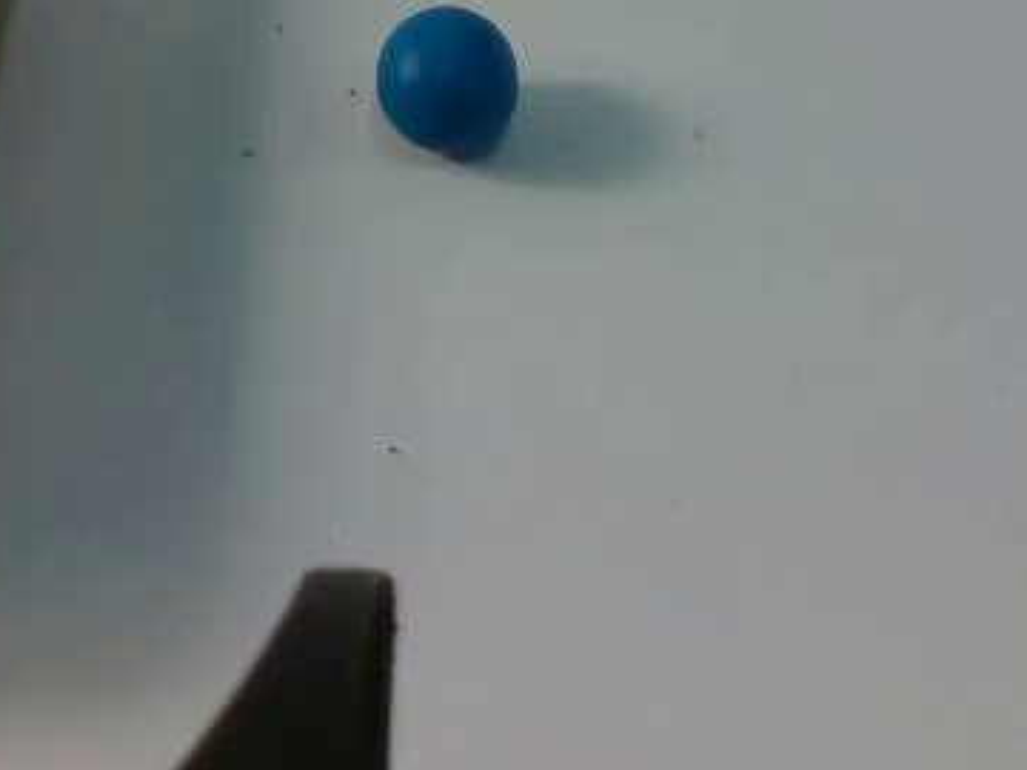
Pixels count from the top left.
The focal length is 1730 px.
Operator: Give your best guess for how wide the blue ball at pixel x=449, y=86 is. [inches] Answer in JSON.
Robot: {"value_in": 1.6}
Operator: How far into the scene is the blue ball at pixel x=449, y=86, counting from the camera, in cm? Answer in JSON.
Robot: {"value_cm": 48.9}
